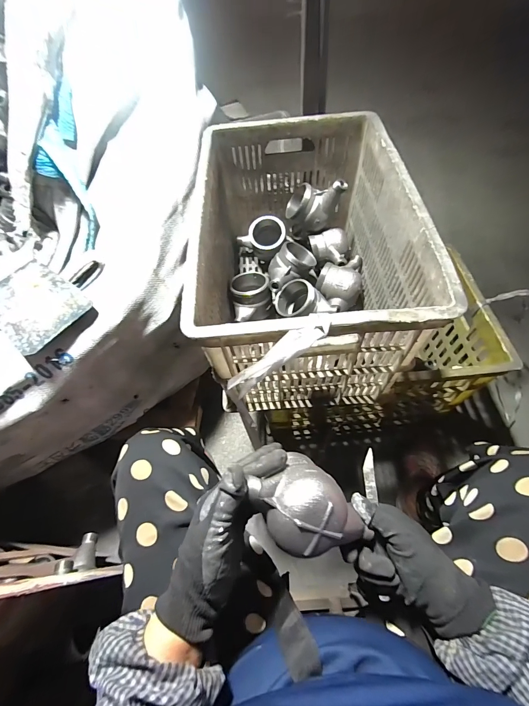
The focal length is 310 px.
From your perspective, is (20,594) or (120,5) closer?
(20,594)

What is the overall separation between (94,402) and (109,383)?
0.044m

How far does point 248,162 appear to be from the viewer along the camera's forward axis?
631mm

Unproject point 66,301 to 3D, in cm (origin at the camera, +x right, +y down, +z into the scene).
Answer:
(-30.6, -8.0, 47.8)

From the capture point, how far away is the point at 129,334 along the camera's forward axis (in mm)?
529

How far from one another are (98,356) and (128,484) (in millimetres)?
216

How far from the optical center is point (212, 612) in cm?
27.1

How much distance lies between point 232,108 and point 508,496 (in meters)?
1.369

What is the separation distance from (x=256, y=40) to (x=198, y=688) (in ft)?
4.990

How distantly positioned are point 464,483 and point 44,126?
882mm

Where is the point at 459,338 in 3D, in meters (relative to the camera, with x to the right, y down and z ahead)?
(0.478, -0.035, 0.758)

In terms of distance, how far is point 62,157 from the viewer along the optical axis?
52.7cm

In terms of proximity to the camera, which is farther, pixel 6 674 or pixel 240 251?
pixel 240 251

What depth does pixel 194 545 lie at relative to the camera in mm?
269

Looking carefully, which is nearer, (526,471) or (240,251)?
(526,471)

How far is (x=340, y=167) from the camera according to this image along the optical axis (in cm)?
64.6

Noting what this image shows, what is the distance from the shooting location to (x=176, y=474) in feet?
1.327

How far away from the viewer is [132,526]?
381mm

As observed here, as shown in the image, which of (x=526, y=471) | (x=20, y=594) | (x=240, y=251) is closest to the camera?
(x=20, y=594)

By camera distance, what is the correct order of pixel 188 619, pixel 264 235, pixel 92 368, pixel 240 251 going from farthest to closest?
pixel 240 251, pixel 264 235, pixel 92 368, pixel 188 619

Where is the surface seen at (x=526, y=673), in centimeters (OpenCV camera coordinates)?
(22.6, 27.6, 26.6)

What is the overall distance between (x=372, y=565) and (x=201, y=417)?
0.614m

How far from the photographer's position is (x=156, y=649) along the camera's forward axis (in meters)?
0.259
